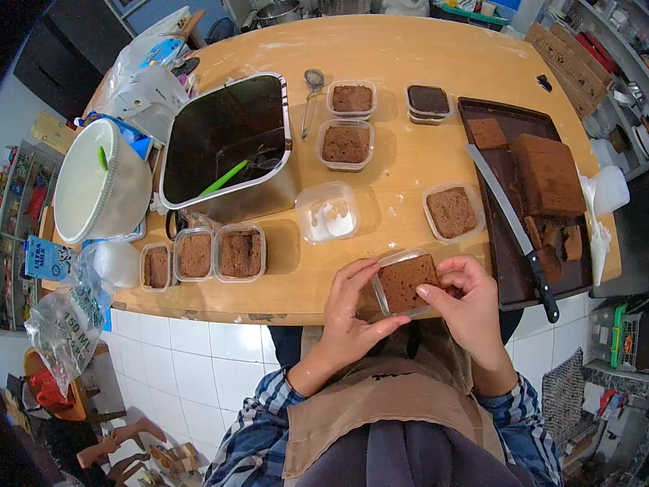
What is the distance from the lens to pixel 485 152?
326 mm

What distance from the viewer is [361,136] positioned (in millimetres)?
329

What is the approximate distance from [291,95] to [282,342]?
0.525 metres

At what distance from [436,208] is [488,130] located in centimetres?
20.1

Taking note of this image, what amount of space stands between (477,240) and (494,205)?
0.058 meters

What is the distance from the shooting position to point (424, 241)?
0.330 meters

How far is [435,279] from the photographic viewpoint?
25.2 centimetres

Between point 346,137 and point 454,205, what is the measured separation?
17.8cm

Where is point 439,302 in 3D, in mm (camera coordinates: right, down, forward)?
(116, 61, 231)

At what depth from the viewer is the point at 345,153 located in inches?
12.92

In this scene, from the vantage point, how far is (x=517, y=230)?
28.2 cm

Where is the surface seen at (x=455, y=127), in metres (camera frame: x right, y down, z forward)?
(0.219, -0.201, 0.351)

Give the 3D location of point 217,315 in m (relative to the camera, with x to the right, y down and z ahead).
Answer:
(-0.170, 0.112, 0.355)

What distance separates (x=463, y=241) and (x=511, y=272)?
0.089 metres

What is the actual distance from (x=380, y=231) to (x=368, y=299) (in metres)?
0.096

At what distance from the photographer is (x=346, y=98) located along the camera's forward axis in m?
0.348

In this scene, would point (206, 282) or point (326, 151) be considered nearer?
point (326, 151)

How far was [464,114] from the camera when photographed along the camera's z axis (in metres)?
0.336

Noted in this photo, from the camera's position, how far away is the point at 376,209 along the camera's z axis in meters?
0.349
